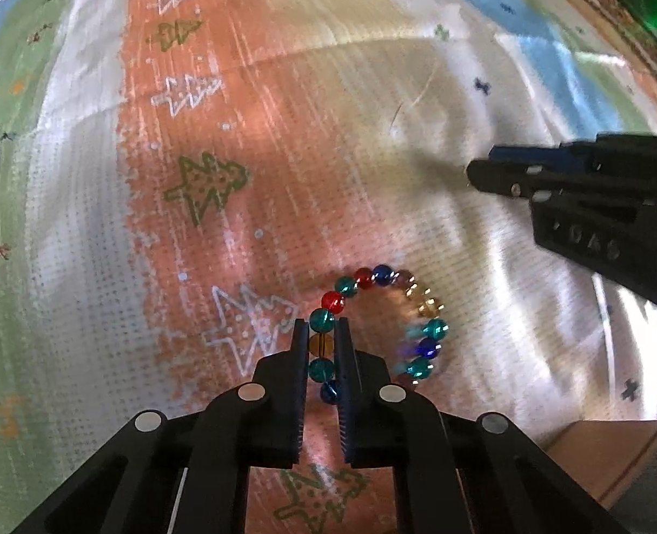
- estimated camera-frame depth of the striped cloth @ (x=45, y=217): 5 inches
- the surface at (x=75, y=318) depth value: 5 inches
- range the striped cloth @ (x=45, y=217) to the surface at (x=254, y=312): 5 inches
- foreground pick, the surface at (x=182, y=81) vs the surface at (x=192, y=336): The surface at (x=192, y=336)
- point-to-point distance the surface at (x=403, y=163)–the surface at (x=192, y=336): 5 inches
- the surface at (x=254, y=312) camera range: 5 inches
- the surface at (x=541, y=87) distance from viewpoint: 8 inches
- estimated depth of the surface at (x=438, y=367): 5 inches
